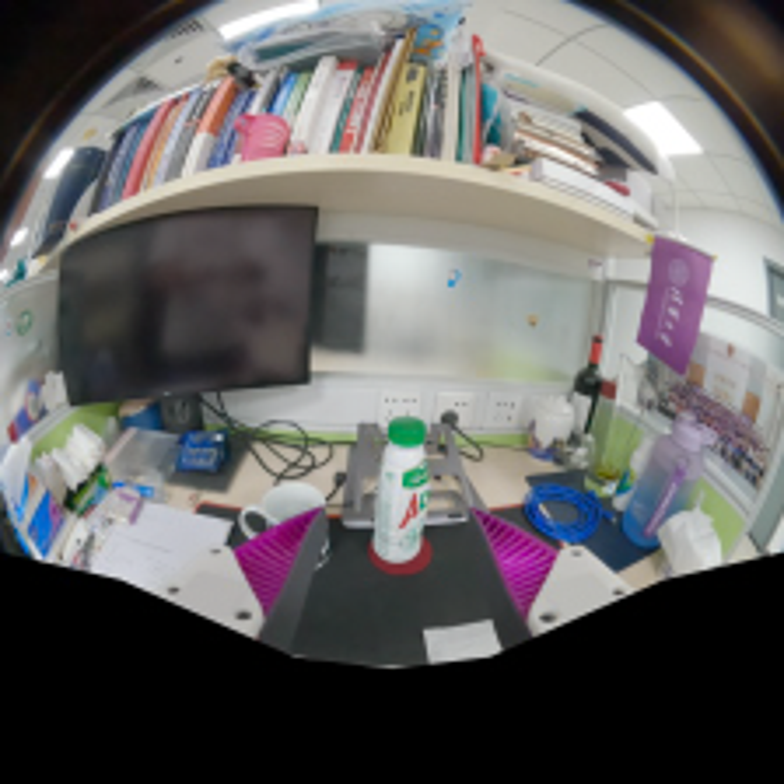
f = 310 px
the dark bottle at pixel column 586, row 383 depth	58 centimeters
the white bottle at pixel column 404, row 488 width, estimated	5 centimeters
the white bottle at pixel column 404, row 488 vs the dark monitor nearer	The white bottle
